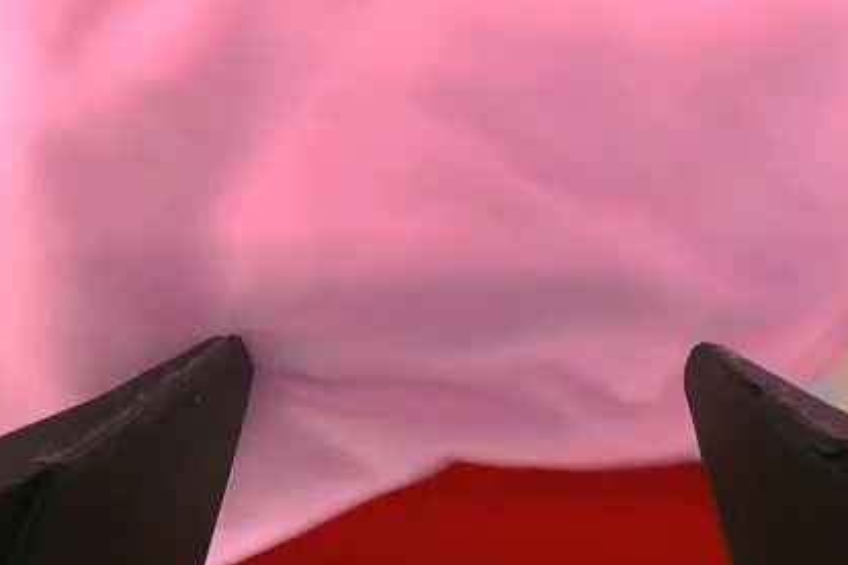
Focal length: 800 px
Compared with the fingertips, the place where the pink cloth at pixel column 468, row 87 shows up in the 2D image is higher.
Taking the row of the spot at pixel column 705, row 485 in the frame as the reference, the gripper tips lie above it.
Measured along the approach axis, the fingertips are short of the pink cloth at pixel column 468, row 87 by 4.4 cm.
